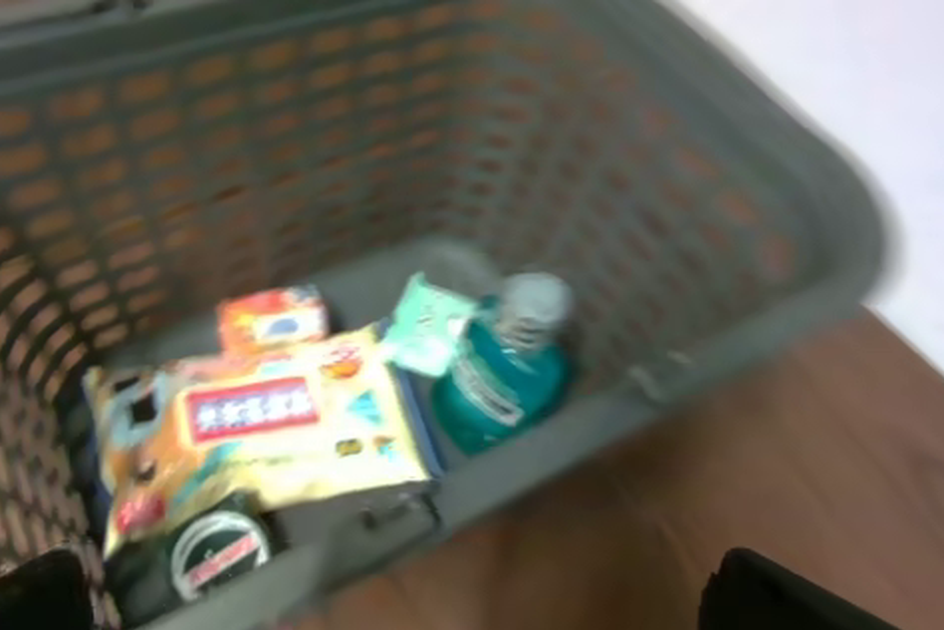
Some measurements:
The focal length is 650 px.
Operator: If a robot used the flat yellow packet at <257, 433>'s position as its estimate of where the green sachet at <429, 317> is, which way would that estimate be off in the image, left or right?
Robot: left
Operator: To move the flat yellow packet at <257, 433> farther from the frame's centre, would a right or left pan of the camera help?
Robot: right
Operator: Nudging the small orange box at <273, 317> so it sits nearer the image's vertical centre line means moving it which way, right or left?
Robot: right
